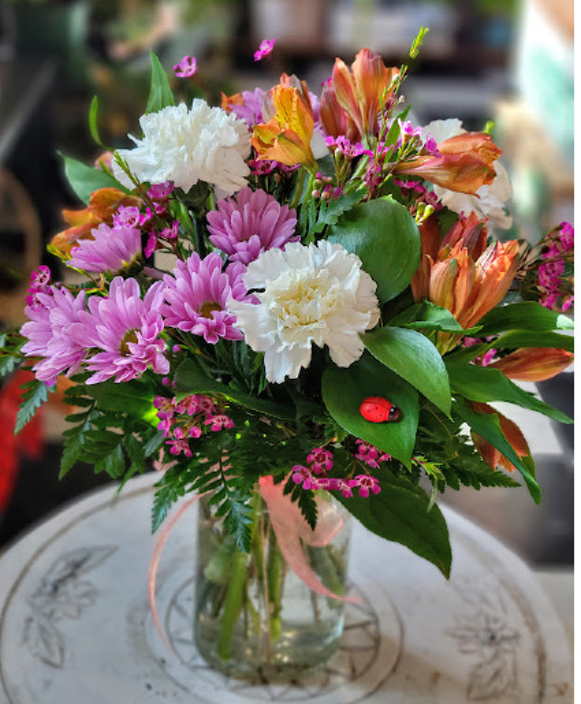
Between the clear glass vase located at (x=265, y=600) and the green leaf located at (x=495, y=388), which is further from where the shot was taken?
The clear glass vase
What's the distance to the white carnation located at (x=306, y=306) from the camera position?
68.7 centimetres
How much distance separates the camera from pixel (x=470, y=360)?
74.3 centimetres
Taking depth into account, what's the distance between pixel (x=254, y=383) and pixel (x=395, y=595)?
28.3 centimetres
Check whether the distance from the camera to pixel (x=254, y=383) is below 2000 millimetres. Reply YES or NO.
YES
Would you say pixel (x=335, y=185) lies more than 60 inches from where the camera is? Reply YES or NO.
NO
